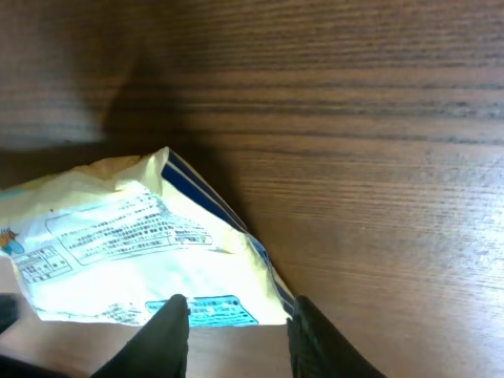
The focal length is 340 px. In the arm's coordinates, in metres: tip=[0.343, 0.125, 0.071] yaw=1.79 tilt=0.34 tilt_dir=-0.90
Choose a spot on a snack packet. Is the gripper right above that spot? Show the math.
Snack packet: at (118, 234)
Going straight down, the gripper lands at: (291, 173)
Gap right in the image ≈ -0.075 m
Gap up in the image ≈ -0.028 m
Image right, in the arm's axes = (cos(yaw), sin(yaw)) = (cos(1.79), sin(1.79)) = (-0.217, 0.976)
Image up, in the arm's axes = (-sin(yaw), cos(yaw)) = (-0.976, -0.217)
Move = gap right · image right + gap up · image up = -0.075 · (-0.217, 0.976) + (-0.028) · (-0.976, -0.217) = (0.044, -0.067) m
Goal = tip + move = (0.343, 0.125) + (0.044, -0.067) = (0.387, 0.058) m
Length of the move = √(0.044² + (-0.067)²) = 0.080 m
Lined up (within 0.02 m)? 0.080 ≥ 0.02, so no
